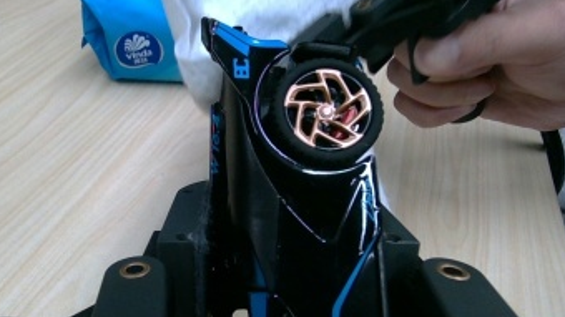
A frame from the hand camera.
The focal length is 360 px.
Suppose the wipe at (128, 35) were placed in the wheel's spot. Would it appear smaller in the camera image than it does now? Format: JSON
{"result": "no"}
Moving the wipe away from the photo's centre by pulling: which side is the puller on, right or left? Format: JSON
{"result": "left"}
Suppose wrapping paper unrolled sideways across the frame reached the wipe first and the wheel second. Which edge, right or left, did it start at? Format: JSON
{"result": "left"}
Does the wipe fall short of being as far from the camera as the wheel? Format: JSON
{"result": "no"}
